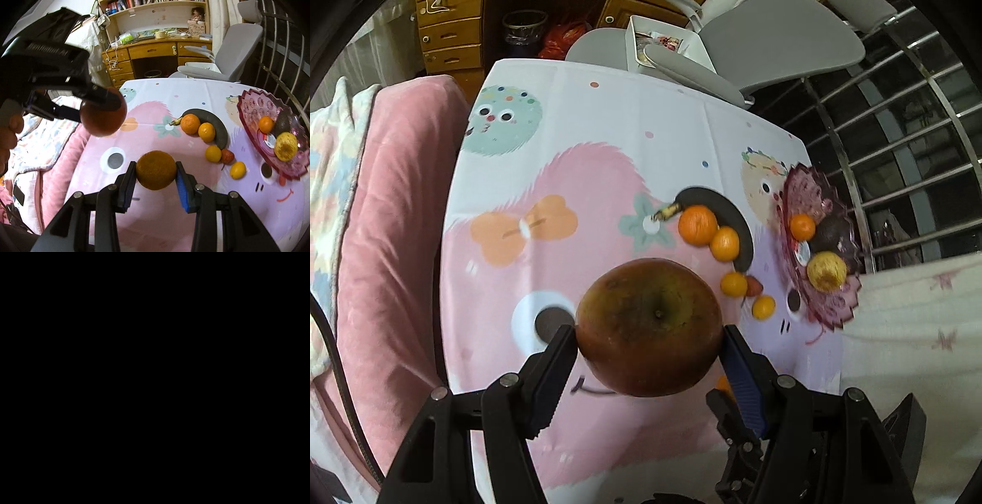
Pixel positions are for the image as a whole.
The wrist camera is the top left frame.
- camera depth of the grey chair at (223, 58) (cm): 58.0
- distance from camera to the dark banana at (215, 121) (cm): 24.6
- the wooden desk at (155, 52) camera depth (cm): 95.4
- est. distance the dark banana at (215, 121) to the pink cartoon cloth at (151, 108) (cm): 18.3
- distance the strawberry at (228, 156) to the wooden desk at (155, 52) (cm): 113.1
